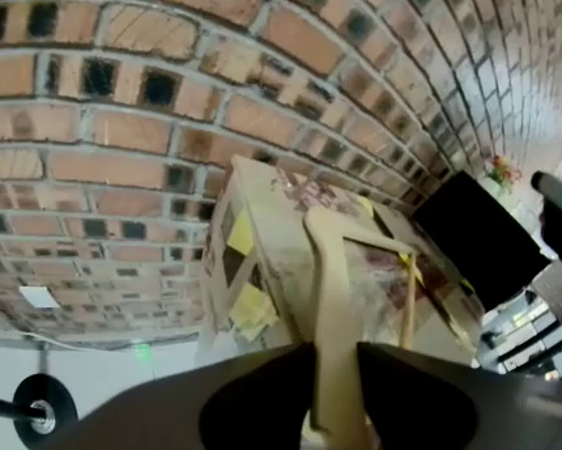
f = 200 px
Guess how far the spot at pixel <183, 365> is from the lens. [metres] -> approx. 0.718 m
Guess how far the spot at pixel <412, 189> is from the lens. [metres] -> approx. 0.495 m
Guess how far the spot at pixel <403, 234> is from the lens. [metres] -> approx. 0.403 m
Guess how far the spot at pixel <352, 73> is from the lens. [metres] -> approx. 0.248 m
Guess how far the spot at pixel <433, 302> is from the lens. [metres] -> approx. 0.245 m
Guess how far the spot at pixel <481, 315> is from the lens. [metres] -> approx. 0.298 m
Compute the norm of the vector from the spot at pixel <403, 234> to the spot at pixel <412, 189>. [metres] -> approx. 0.188 m
